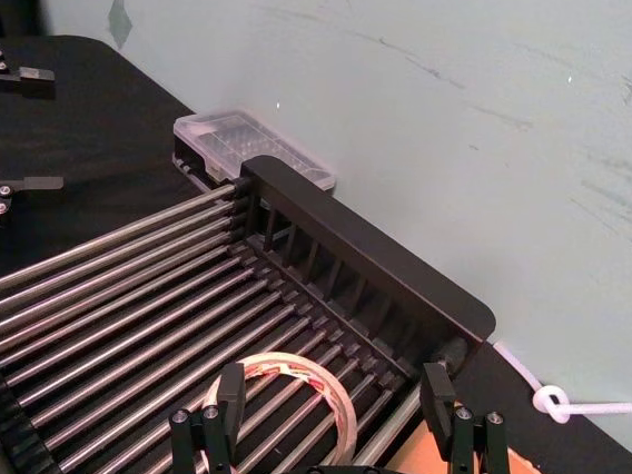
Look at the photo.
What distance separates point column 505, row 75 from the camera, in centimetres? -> 28.7 centimetres
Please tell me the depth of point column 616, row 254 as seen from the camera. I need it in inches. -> 10.8 inches
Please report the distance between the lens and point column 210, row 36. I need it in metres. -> 0.496 metres
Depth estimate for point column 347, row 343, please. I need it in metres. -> 0.325 metres
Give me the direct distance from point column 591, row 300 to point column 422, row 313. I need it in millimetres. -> 125 millimetres
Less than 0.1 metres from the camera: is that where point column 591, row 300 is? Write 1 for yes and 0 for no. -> 0
